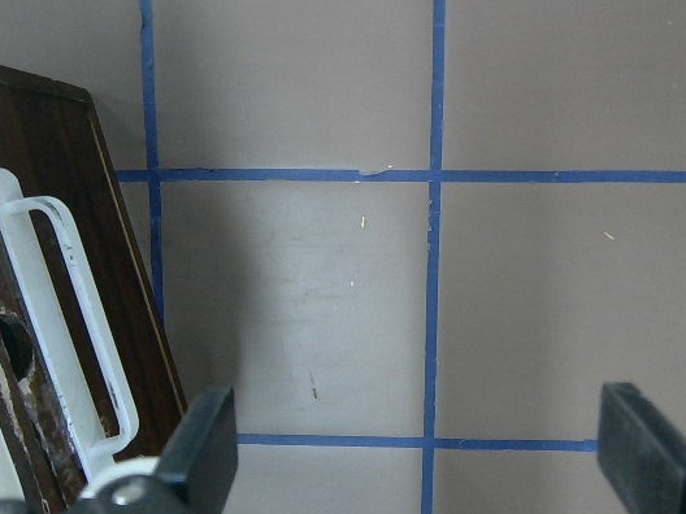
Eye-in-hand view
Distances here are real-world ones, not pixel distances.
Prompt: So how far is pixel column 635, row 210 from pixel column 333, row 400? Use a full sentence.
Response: Between pixel column 635, row 210 and pixel column 333, row 400, the distance is 301 millimetres.

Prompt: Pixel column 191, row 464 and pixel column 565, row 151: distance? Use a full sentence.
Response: The estimated distance from pixel column 565, row 151 to pixel column 191, row 464 is 444 millimetres.

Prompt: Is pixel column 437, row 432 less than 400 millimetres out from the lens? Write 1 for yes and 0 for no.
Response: 0

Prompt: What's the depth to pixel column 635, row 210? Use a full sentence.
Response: Pixel column 635, row 210 appears at a camera distance of 487 millimetres.

